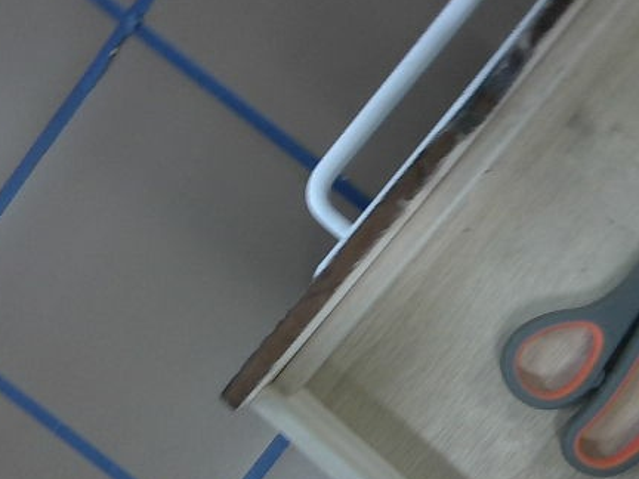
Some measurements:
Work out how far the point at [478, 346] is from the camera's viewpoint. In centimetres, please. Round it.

32

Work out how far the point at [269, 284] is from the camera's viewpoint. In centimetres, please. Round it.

44

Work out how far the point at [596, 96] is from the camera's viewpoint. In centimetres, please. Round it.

32

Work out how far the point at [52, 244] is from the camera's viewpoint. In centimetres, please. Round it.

45

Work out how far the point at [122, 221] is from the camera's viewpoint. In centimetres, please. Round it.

45

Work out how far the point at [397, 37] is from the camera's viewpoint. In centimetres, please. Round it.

43

